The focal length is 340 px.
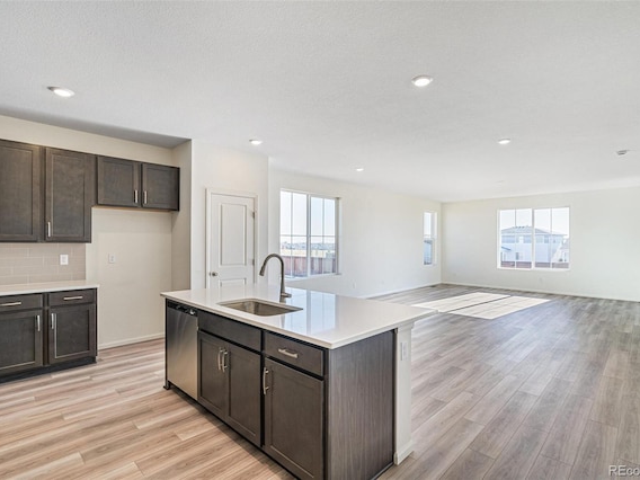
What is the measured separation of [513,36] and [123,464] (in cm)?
347

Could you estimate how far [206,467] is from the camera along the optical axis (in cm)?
206

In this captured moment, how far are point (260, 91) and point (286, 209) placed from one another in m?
3.61

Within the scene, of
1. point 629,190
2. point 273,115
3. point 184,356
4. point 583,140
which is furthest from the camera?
point 629,190

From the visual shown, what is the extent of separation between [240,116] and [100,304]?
2.87 meters

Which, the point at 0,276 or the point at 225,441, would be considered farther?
the point at 0,276

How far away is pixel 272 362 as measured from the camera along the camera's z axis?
2.00 meters

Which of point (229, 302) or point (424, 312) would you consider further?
point (229, 302)

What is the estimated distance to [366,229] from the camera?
7949 mm

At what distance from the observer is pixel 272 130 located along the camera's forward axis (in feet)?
12.8

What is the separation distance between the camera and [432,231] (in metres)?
10.6

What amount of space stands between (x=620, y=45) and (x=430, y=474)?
285cm

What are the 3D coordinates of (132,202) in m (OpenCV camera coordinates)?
(-2.27, -0.46, 4.16)

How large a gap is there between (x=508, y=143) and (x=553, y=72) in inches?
76.8

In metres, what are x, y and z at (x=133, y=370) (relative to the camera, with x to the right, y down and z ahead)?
(-1.94, 1.35, 3.58)

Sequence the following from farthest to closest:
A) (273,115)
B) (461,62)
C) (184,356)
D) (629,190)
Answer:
(629,190) > (273,115) > (184,356) > (461,62)

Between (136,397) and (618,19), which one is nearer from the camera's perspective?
(618,19)

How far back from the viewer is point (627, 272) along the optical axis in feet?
25.3

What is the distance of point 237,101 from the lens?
3.11m

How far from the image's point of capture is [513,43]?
2.11 m

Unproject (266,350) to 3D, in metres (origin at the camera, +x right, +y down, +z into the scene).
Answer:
(-0.32, 0.66, 2.05)

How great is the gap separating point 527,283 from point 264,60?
9274 mm

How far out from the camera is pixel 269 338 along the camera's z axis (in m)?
2.02
